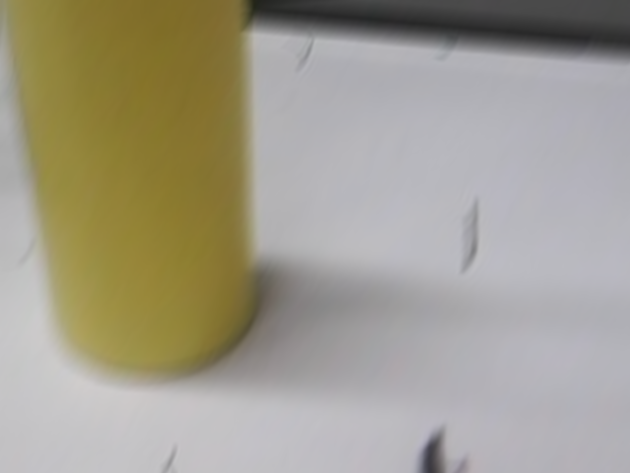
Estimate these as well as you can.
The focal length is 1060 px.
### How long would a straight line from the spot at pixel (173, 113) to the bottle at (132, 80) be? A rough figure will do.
14 mm.

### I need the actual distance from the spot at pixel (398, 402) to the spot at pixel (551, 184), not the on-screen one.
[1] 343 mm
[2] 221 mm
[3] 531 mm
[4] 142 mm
4

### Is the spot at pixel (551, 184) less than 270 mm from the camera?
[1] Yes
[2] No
2

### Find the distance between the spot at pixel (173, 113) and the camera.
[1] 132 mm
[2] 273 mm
2

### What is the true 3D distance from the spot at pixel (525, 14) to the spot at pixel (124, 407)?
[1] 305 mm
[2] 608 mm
1

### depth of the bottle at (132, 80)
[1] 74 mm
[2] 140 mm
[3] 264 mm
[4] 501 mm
3

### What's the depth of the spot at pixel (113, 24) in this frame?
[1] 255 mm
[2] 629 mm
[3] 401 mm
1

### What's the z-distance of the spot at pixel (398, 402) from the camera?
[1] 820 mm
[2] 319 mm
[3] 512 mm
2

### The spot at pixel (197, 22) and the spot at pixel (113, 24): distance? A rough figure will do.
20 mm.

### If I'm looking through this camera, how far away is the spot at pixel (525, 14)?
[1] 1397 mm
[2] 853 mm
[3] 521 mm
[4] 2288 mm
3

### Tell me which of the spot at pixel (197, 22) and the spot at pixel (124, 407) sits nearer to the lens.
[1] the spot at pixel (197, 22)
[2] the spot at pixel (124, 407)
1

